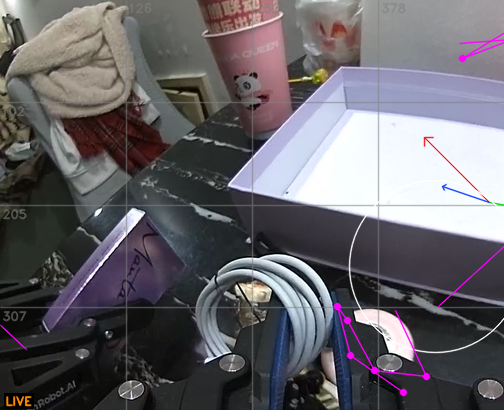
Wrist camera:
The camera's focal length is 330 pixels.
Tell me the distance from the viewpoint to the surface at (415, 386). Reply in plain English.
It's roughly 6.0 cm from the lens.
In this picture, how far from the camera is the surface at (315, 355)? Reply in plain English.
10.6 cm from the camera.
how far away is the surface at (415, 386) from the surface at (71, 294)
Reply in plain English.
~16.5 cm
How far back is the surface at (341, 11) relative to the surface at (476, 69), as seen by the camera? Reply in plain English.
The surface at (341, 11) is farther by 10.2 cm.
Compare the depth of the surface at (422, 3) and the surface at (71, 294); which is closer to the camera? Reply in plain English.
The surface at (71, 294).
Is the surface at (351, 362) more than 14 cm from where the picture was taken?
No.
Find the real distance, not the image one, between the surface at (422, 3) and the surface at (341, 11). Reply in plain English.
~11.9 cm
